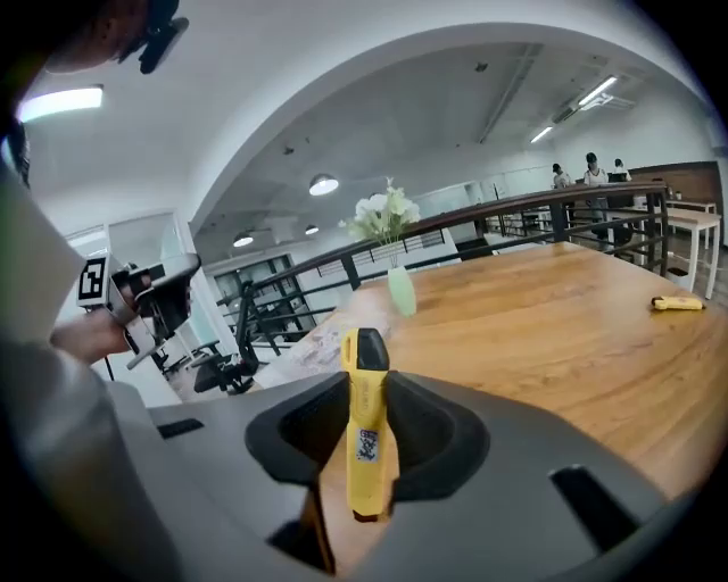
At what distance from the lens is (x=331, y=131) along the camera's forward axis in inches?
109.18

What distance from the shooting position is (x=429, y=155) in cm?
467.9

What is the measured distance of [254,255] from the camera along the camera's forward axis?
16.595 feet

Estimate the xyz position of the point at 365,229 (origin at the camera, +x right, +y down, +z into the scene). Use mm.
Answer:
(-3, -145, 401)

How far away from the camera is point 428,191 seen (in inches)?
222.91

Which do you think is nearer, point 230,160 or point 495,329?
point 495,329

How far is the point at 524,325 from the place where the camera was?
242 millimetres

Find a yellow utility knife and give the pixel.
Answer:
(365,438)

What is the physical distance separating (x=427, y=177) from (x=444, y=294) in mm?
6495

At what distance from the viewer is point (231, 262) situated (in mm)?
4334

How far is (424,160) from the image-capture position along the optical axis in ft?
15.930

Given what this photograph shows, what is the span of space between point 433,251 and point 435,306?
241.86 inches

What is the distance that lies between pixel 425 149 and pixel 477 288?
6.246 metres

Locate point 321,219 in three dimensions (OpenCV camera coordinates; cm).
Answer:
(-193.2, -296.4, 692.2)

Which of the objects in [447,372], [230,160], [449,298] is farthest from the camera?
[230,160]

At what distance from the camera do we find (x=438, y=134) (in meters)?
3.726

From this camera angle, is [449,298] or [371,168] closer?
[449,298]

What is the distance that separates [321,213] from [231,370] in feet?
22.217
